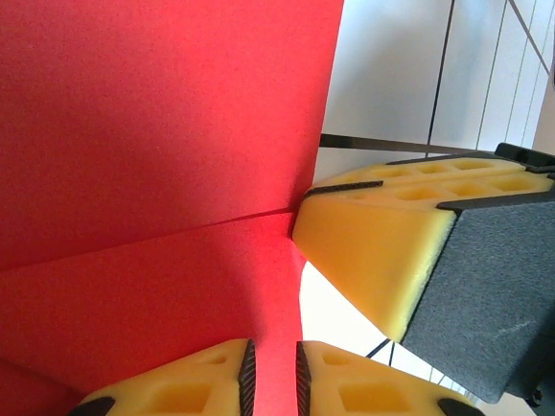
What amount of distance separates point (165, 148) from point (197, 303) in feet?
0.119

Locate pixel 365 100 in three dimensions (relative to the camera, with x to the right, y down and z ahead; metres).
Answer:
(0.030, -0.037, 0.130)

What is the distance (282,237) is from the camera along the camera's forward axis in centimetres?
10.7

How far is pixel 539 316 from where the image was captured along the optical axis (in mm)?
90

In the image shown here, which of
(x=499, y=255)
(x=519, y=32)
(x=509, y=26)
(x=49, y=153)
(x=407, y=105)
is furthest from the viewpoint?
(x=519, y=32)

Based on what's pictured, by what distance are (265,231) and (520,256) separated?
60 millimetres

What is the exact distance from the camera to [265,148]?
96 millimetres

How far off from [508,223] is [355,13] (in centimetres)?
7.5

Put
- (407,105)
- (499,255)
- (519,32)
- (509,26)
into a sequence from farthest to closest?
(519,32) > (509,26) > (407,105) > (499,255)

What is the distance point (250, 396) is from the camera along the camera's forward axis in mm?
98

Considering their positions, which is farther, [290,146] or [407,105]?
[407,105]

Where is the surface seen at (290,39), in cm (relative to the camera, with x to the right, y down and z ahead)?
(0.3, -4.2, 9.5)

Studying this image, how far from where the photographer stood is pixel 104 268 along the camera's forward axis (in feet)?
0.220

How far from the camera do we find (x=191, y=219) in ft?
0.266

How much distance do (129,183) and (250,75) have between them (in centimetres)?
3.8

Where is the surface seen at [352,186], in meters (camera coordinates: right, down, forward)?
(0.021, -0.006, 0.107)

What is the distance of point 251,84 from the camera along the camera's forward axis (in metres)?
0.087

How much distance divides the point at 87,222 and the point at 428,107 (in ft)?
0.531

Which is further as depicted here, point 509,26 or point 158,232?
point 509,26

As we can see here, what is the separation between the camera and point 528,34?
12.79 inches

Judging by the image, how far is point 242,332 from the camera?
0.101 meters

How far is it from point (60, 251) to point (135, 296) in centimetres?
1.8

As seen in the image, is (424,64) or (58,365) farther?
(424,64)
